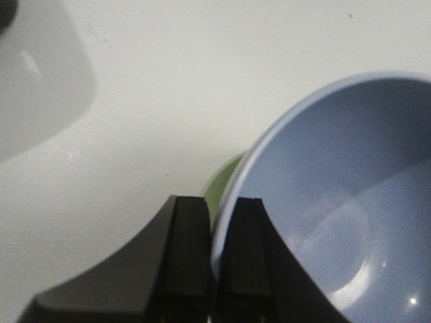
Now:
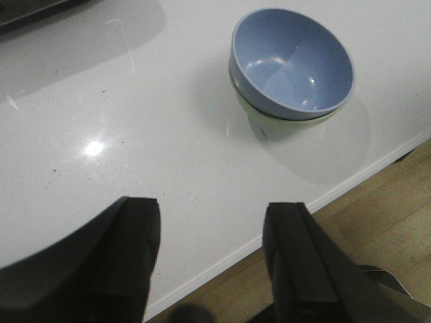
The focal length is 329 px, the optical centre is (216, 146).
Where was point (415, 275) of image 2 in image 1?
hidden
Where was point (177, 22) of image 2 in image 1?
[112, 93]
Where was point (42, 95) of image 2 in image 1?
out of view
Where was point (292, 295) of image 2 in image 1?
on the gripper
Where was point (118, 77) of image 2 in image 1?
[10, 200]
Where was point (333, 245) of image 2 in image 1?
on the gripper
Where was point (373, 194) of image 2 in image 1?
hidden
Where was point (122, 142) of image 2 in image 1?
out of view
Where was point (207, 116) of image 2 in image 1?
hidden
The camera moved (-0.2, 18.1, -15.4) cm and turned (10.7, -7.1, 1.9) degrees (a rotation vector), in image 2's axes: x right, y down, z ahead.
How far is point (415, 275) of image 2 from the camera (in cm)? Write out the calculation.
Same point in image 1: hidden, so can't triangulate
Depth by eye ≈ 106.3 cm
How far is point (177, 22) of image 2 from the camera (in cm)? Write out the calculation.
Same point in image 1: (112, 93)
Lens distortion: small
Corrected for the turn = (112, 93) rotated by (-10.7, 7.1, -1.9) degrees = (156, 158)
Parallax in y = 158 - 22 = 136 px
Pixels from centre = 158 - 146 = 12 px
Depth = (focal length · move down - pixels from centre · move ahead) / parallax = (329 · 18.1 - 12 · (-15.4)) / 136 = (5954.9 - (-184.8)) / 136 = 6139.7 / 136 = 45.1 cm
